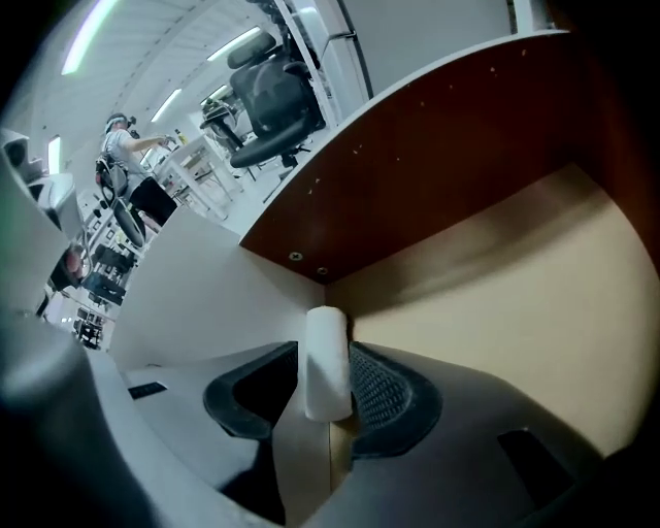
**Check whether the distance from the camera to the surface at 460,163 exceeds 0.027 meters. Return a boolean.**
true

**how far away is the surface at 396,274 from the camera in this shot
(in m) Round it.**
approximately 0.12 meters

**Based on this photo, what's the distance between the surface at 251,236 and the small white cylinder located at 327,362? (in m) Round it.**
approximately 0.11 meters

**Report the point-to-point distance between the surface at 252,242 and the surface at 464,205. (in m) Round it.**
approximately 0.16 meters

**Work out how far the surface at 396,274 is from the surface at 292,353. (in m) Round it.**
approximately 0.10 meters

**How far would I have to move to get from the surface at 446,206 to the surface at 460,163 in a straight line? (in m) Round it.**
approximately 0.03 meters

